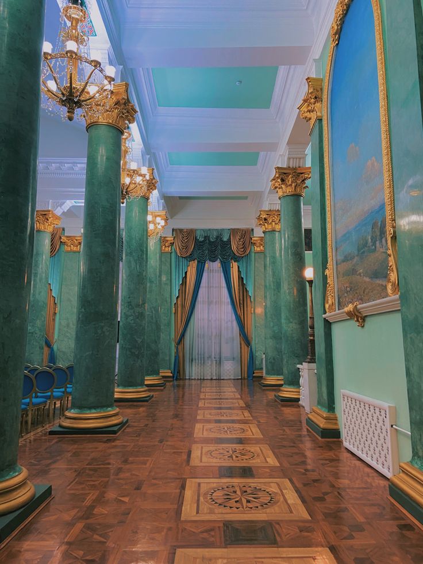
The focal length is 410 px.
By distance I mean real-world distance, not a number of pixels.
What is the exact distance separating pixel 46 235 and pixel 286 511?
937 centimetres

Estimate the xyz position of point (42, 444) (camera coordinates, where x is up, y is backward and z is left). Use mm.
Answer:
(-1691, -4211, 1754)

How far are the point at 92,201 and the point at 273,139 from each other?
4731mm

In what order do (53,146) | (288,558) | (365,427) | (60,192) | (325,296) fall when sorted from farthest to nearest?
1. (60,192)
2. (53,146)
3. (325,296)
4. (365,427)
5. (288,558)

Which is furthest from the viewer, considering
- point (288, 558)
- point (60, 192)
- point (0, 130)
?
point (60, 192)

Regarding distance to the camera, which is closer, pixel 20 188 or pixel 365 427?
pixel 20 188

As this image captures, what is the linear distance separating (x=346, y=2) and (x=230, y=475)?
4.69m

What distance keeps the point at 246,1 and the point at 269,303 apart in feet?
20.3

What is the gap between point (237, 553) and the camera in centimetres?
203

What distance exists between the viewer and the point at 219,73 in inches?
279

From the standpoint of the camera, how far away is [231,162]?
35.4 ft

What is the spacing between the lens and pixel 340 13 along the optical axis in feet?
14.2

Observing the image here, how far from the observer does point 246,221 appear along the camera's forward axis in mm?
13570

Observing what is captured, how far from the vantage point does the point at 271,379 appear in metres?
9.73

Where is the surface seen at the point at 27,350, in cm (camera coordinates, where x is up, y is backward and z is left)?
(-166, -977, 443)

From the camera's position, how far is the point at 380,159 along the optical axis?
3373 mm

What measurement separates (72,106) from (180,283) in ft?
29.7

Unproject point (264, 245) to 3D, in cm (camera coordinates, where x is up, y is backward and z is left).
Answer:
(96, -1056, -139)

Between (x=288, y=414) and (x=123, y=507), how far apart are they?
3877mm

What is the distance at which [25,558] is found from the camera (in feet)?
6.51

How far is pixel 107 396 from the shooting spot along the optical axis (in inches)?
191

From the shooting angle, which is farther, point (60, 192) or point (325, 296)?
point (60, 192)

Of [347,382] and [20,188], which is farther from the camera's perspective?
[347,382]
